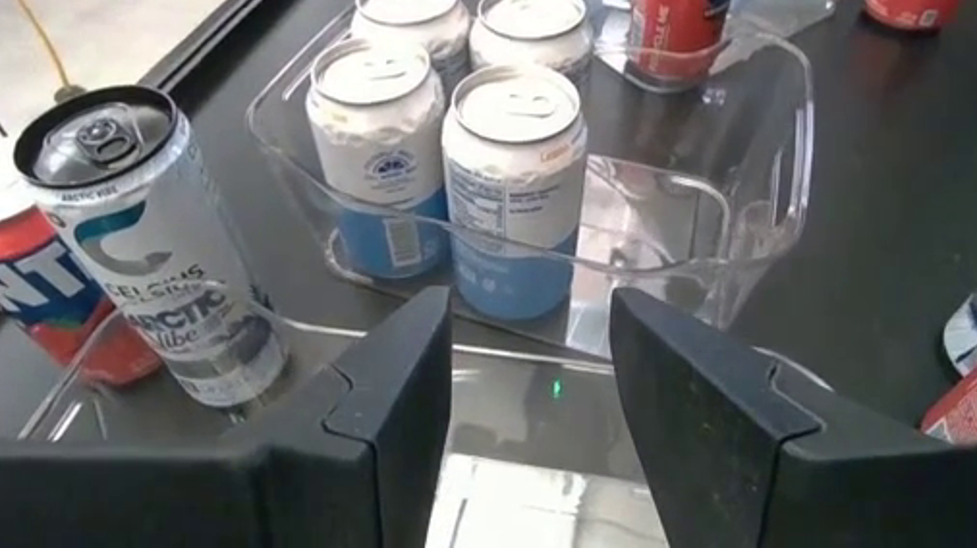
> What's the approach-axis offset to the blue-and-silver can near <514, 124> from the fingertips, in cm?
16.2 cm
